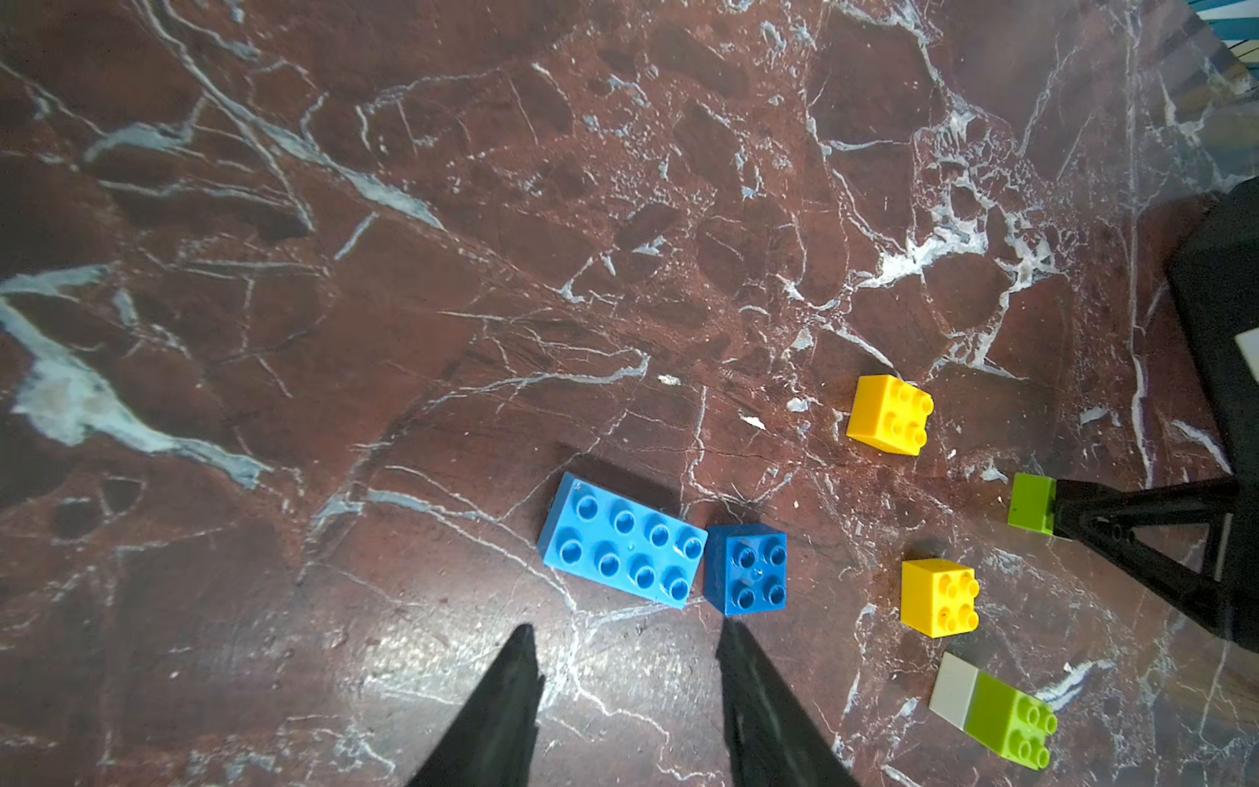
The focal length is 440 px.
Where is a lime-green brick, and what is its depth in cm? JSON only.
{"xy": [1009, 721], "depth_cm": 22.4}
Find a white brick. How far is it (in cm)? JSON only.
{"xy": [953, 688], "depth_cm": 25.0}
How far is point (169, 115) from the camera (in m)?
0.144
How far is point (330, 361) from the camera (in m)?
0.158
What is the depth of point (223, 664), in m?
0.147
